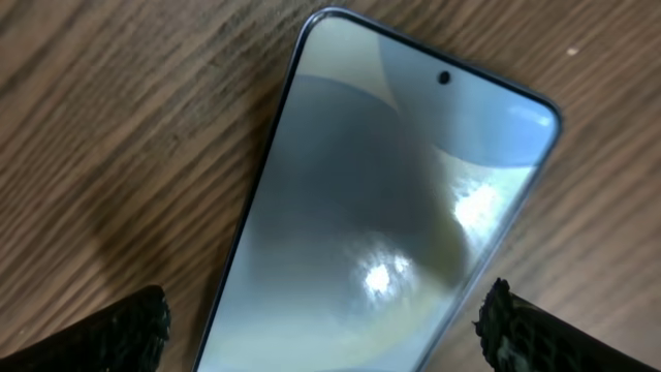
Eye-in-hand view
Pixel (317, 50) — depth?
Options: 49 millimeters | 27 millimeters | 155 millimeters | 87 millimeters
Answer: 87 millimeters
Find the depth of pixel (510, 101).
Options: 155 millimeters | 31 millimeters | 53 millimeters | 91 millimeters
Answer: 91 millimeters
Camera distance of pixel (328, 354)?
Options: 16 millimeters | 120 millimeters | 31 millimeters | 61 millimeters
Answer: 120 millimeters
I'm checking: pixel (508, 107) further than 40 millimeters from the camera?
Options: Yes | No
Answer: Yes
How much distance lies between pixel (454, 54) and pixel (508, 107), point to point?
Answer: 21 millimeters
